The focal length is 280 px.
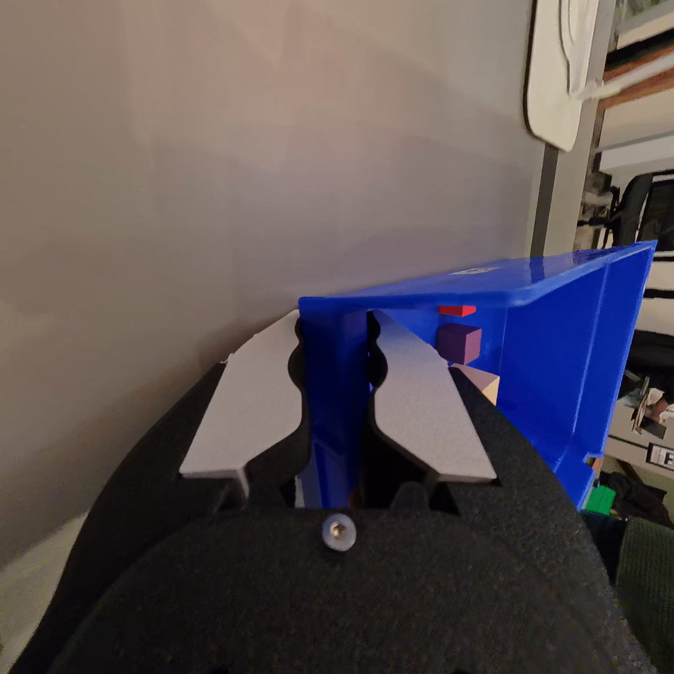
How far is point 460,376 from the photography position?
0.089m

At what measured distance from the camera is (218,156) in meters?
0.111

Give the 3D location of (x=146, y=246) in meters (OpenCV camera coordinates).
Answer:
(-0.068, -0.032, 0.101)

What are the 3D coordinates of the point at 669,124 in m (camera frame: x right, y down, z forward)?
(2.899, -1.857, 2.467)

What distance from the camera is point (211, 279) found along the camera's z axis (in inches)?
4.63

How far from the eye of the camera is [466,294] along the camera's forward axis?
81 millimetres

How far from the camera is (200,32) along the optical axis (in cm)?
10.0

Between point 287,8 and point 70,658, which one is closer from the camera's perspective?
point 70,658

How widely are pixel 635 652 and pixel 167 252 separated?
0.147m

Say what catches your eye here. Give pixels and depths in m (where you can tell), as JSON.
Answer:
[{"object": "red cube", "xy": [456, 310]}, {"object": "bin", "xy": [565, 346], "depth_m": 0.287}, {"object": "shelf rack", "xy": [638, 109], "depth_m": 2.581}, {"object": "pale wooden cube", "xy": [477, 383]}, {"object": "purple cube", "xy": [458, 343], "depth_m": 0.226}, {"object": "beige wall", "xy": [218, 182], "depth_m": 0.112}]

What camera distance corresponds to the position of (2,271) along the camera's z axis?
0.081 meters

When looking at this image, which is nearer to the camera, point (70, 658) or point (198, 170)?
point (70, 658)

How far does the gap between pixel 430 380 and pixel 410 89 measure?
0.180 m

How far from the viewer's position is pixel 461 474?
0.206ft

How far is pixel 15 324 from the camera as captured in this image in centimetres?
8.4

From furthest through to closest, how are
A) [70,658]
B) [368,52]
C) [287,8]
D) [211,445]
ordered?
[368,52] > [287,8] > [211,445] > [70,658]

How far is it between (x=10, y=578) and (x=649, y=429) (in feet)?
15.500

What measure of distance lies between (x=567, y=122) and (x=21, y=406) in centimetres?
50.8
